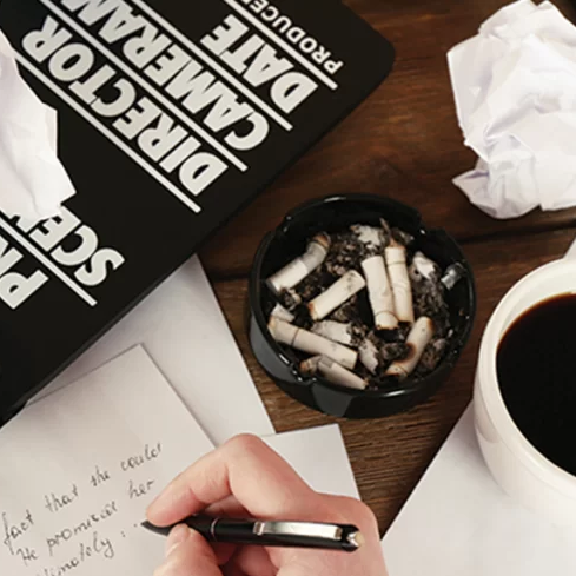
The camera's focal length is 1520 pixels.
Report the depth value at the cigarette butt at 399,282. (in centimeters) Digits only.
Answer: 61.2
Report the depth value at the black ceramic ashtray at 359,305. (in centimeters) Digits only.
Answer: 61.4
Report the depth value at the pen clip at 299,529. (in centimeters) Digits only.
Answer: 51.3
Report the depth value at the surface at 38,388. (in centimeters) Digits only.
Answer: 60.2
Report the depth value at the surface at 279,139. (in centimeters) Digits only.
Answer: 64.0
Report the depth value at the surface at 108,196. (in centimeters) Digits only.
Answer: 62.7
